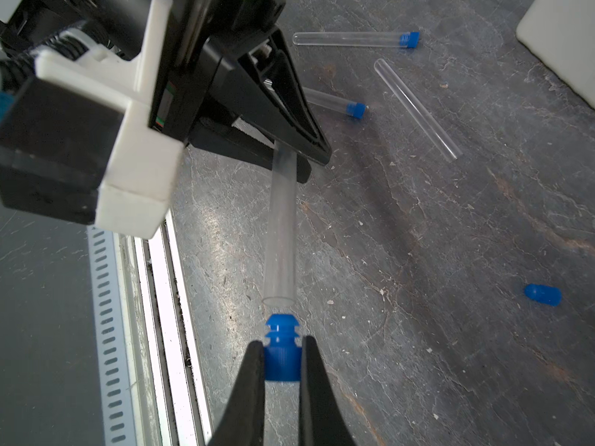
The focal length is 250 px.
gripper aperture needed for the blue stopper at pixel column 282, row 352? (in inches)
0.5 inches
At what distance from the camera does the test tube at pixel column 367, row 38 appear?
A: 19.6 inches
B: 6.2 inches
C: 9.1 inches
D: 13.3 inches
D: 13.3 inches
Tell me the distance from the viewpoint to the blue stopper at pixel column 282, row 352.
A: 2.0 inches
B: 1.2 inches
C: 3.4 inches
C: 3.4 inches
